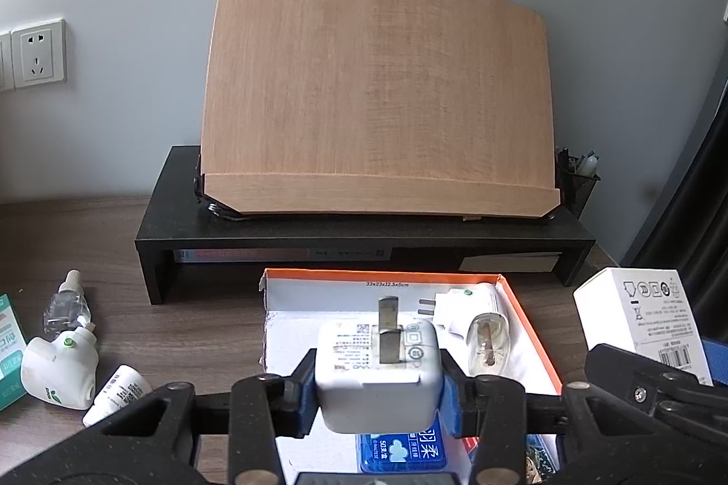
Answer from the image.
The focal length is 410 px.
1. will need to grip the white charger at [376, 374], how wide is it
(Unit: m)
0.037 m wide.
